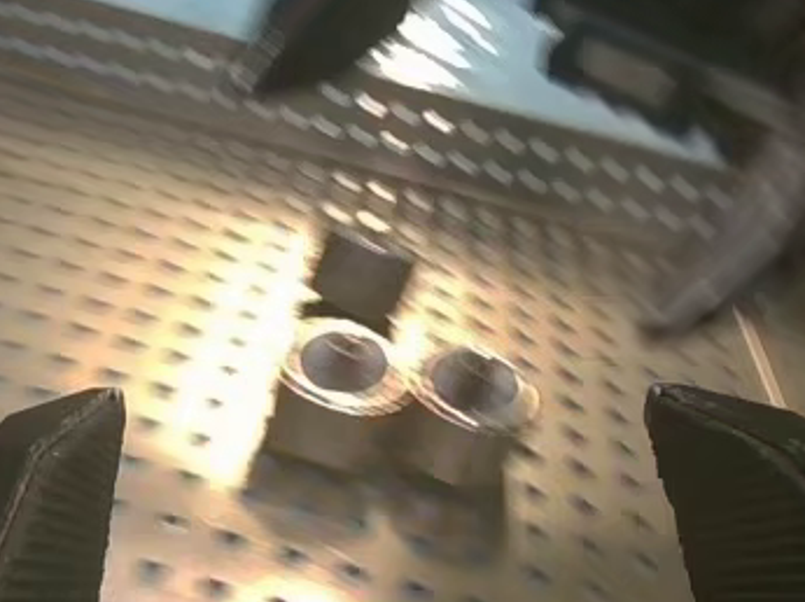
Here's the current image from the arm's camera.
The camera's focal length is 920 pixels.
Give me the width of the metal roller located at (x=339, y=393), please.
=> 3.2 centimeters.
